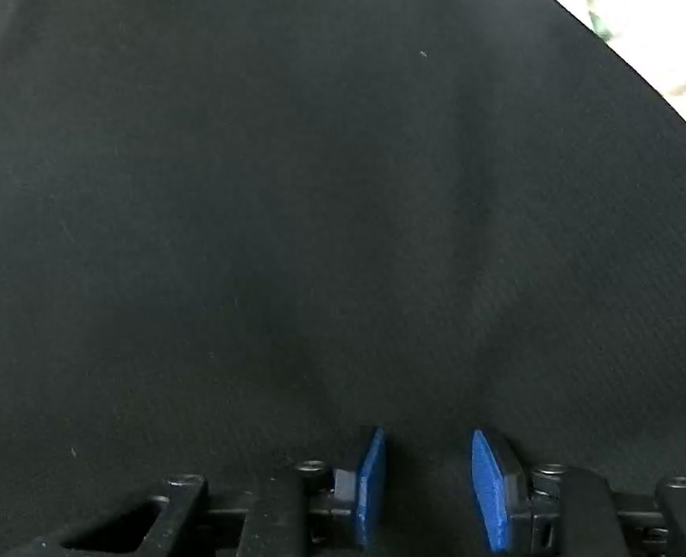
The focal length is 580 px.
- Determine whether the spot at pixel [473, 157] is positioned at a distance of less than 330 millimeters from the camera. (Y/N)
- Y
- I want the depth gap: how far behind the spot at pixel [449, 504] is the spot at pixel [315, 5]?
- The spot at pixel [315, 5] is farther by 88 millimeters.
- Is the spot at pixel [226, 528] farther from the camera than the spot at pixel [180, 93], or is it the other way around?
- That would be the spot at pixel [180, 93].
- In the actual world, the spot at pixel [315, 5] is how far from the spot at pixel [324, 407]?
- Best guess: 163 millimeters.
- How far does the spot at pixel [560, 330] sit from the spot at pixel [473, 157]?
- Around 63 millimeters, point to point.
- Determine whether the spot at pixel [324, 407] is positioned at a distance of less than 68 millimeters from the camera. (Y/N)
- N
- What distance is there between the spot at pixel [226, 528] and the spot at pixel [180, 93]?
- Around 174 millimeters.
